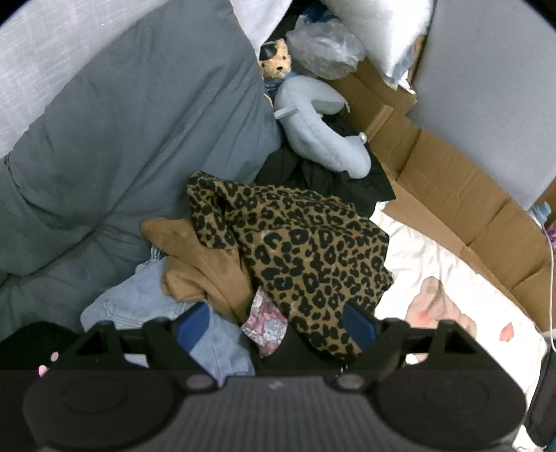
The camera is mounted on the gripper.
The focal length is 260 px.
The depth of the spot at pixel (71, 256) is 34.6 centimetres.
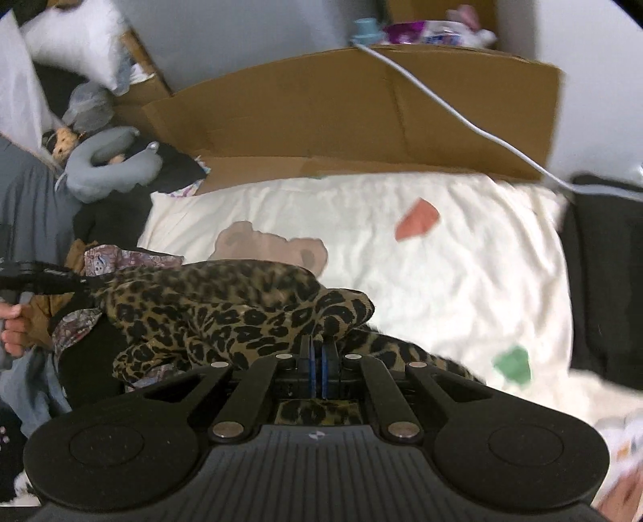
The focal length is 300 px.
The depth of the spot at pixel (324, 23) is 38.2 centimetres.
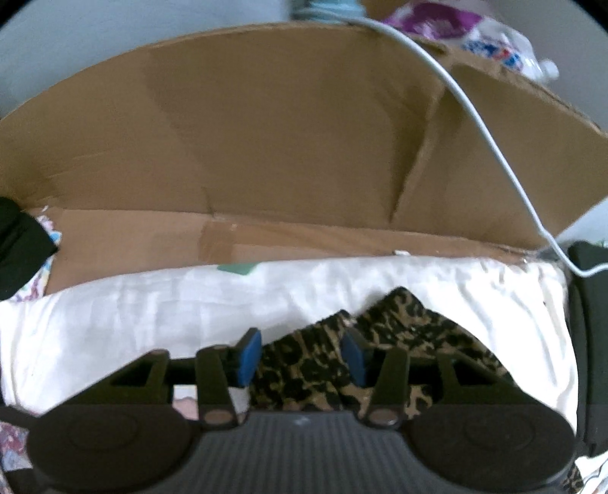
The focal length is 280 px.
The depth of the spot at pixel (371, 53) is 16.2 centimetres.
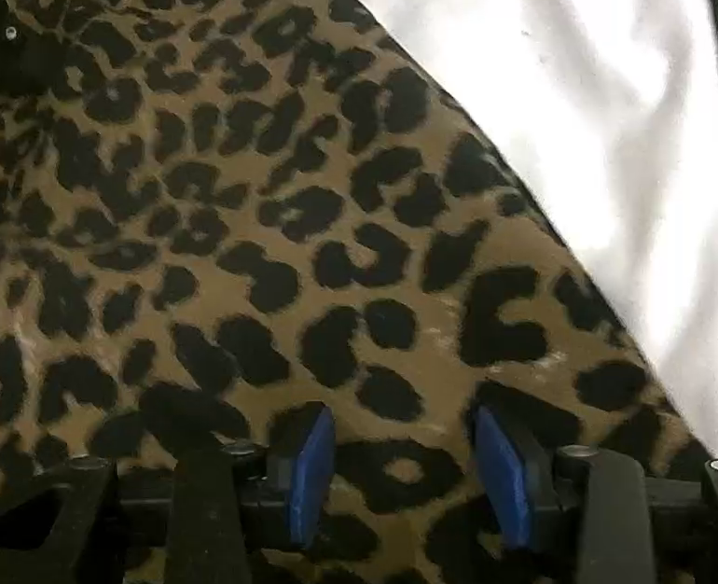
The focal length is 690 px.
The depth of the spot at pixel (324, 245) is 19.1 centimetres.
